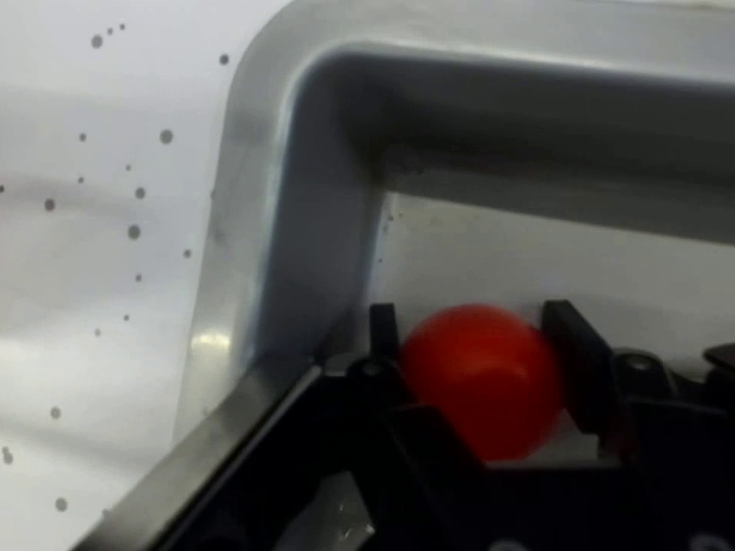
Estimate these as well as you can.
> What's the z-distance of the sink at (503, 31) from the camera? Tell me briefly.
Around 11.2 cm.
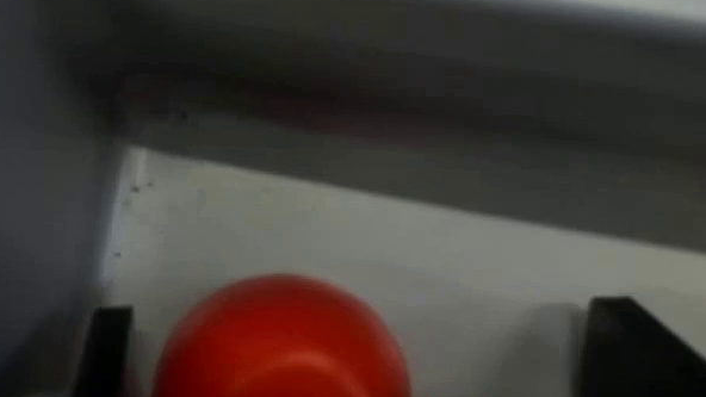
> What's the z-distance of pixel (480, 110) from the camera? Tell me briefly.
Around 16.2 cm.
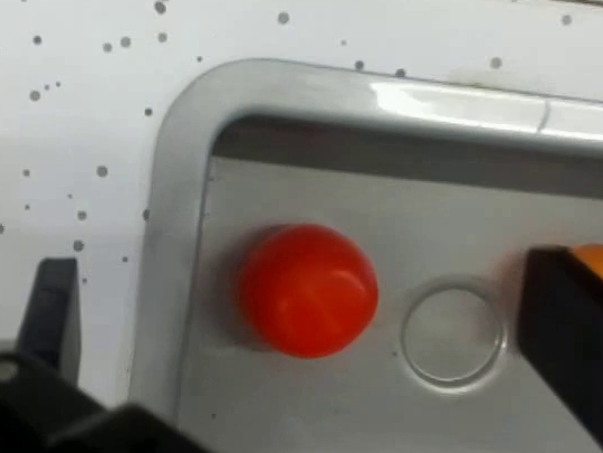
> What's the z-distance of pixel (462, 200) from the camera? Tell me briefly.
Around 31.3 cm.
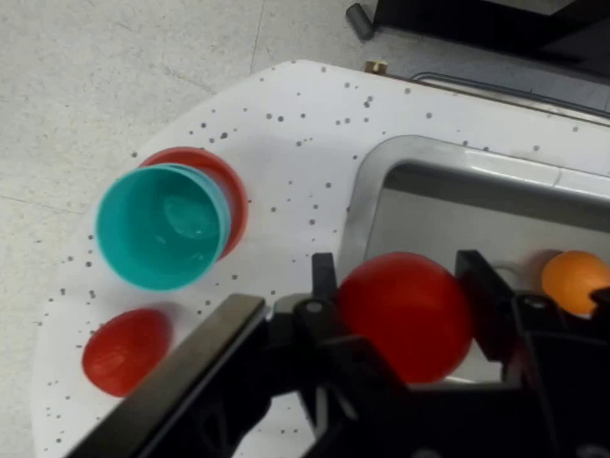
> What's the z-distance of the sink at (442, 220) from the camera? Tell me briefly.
Around 32.1 cm.
